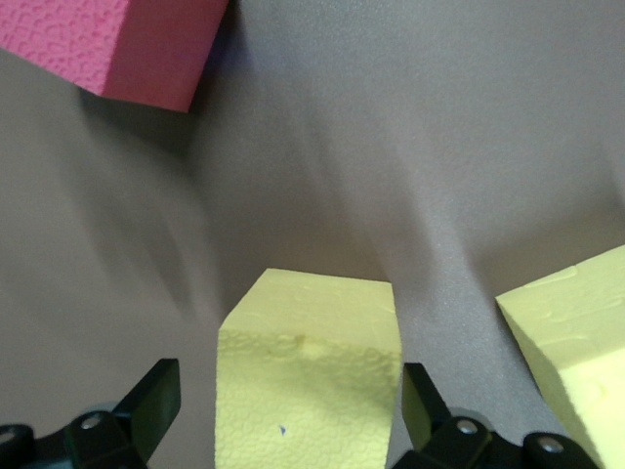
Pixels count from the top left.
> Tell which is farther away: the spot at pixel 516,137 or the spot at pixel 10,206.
the spot at pixel 10,206
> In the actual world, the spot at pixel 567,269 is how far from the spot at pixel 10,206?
267 mm
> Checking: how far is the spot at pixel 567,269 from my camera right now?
162 mm
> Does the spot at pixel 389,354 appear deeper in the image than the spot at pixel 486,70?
no
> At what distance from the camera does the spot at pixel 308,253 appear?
176 mm
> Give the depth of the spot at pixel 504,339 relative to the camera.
174 mm
